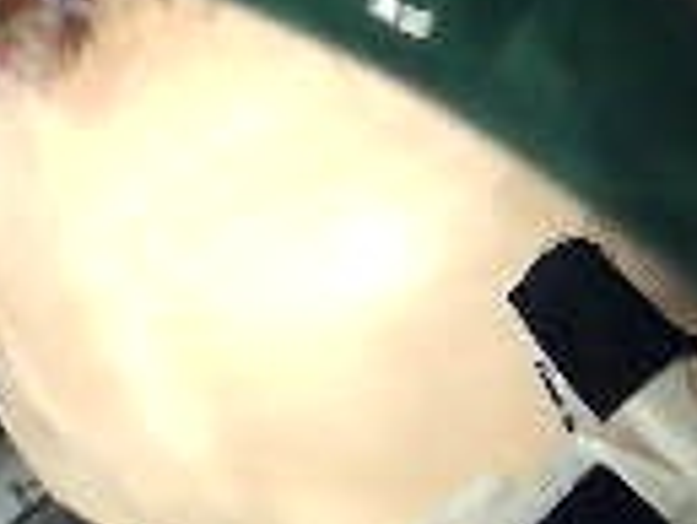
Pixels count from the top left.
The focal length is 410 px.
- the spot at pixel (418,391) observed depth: 0.13 metres
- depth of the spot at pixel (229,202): 0.13 metres
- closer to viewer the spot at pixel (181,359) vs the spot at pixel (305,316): The spot at pixel (305,316)
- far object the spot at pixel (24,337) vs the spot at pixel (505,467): The spot at pixel (24,337)
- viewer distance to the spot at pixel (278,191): 0.12 metres
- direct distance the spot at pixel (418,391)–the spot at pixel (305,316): 0.05 metres
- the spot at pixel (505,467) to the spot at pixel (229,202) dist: 0.13 metres
